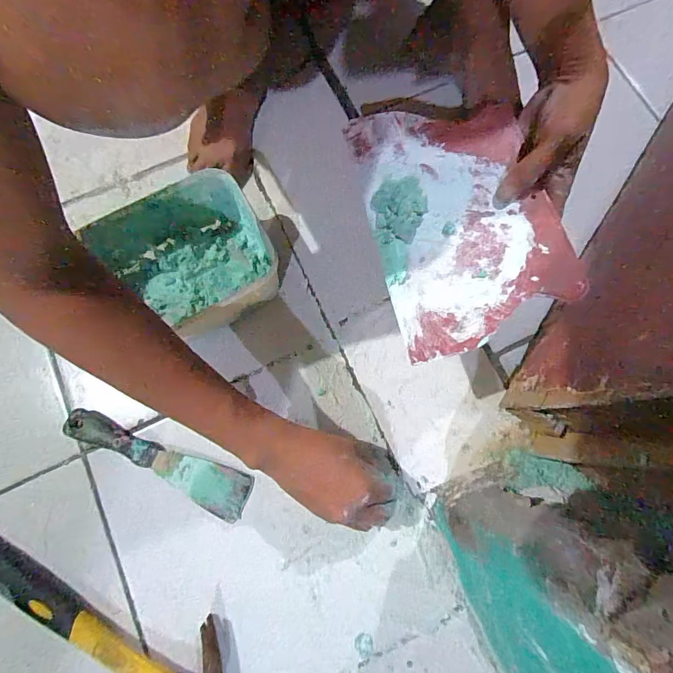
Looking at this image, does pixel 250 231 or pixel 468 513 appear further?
pixel 250 231

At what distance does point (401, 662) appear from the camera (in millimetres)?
378

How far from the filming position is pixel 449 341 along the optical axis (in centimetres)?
29.2

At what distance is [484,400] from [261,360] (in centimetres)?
23.6

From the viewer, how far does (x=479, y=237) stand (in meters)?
0.314

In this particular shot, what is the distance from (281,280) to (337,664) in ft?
1.269

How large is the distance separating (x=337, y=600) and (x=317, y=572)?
3.0cm

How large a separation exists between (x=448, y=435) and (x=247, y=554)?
0.760 feet

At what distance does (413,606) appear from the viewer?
1.274 feet

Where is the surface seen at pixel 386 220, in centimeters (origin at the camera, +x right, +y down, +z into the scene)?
(3.9, -9.1, 31.6)

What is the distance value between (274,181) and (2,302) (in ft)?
1.008

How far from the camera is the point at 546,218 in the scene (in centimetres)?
31.5

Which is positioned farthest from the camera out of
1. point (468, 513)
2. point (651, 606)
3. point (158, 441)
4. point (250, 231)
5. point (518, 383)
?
point (250, 231)

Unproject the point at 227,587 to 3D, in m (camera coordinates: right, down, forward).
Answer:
(-0.106, 0.246, 0.391)

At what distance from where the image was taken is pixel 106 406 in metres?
0.427

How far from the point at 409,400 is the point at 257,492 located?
182 mm

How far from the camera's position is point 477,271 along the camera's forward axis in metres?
0.307

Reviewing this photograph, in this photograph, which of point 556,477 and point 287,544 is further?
point 287,544

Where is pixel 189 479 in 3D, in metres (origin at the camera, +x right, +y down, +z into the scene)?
(-0.151, 0.147, 0.411)

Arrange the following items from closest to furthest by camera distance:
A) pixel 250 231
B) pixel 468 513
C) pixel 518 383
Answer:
pixel 518 383
pixel 468 513
pixel 250 231

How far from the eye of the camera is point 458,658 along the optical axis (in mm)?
377

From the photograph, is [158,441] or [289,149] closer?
[158,441]

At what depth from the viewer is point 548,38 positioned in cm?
31.8
